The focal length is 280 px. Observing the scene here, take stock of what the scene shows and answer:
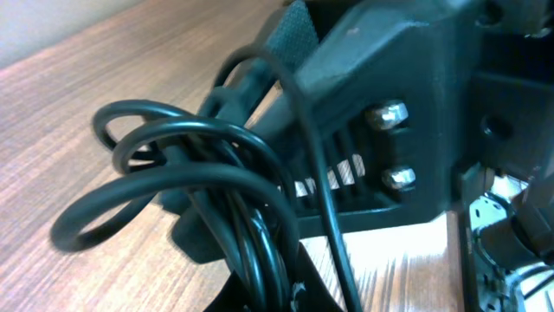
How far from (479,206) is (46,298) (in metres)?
0.58

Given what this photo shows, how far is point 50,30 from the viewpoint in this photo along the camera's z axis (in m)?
0.46

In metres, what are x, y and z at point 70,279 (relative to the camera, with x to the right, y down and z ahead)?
(-0.208, 0.123, 0.279)

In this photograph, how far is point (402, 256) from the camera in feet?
1.28

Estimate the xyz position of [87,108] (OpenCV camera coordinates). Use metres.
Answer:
(-0.274, -0.070, 0.402)

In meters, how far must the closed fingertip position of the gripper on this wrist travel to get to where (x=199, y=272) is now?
0.25

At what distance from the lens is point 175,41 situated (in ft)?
1.79

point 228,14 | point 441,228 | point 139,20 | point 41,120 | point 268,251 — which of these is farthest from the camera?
point 228,14

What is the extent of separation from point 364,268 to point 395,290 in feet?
0.15

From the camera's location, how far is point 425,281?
0.38 metres

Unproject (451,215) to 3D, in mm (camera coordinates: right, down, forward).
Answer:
(288, 97, 462)

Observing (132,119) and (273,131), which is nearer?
(273,131)

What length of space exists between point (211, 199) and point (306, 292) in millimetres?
32

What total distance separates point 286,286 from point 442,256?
428mm

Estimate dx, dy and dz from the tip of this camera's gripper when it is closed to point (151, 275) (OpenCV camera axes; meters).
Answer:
(-0.134, 0.093, 0.204)

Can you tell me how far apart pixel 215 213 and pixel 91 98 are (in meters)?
0.44

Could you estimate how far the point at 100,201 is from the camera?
0.06 m

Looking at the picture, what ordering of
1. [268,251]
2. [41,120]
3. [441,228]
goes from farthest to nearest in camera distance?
[441,228]
[41,120]
[268,251]

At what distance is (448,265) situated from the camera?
401mm

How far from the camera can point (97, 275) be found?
0.29m

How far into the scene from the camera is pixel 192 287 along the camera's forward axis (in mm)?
302

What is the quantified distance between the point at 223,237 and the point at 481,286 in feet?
1.43

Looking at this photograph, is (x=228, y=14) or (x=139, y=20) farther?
(x=228, y=14)

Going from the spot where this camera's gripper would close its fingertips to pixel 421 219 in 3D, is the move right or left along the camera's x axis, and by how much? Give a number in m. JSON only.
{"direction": "right", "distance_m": 0.046}

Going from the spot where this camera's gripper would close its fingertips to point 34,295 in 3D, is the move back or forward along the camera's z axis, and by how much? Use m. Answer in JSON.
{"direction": "forward", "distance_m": 0.169}

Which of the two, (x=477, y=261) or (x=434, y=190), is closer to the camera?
(x=434, y=190)

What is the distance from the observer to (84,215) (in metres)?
0.06
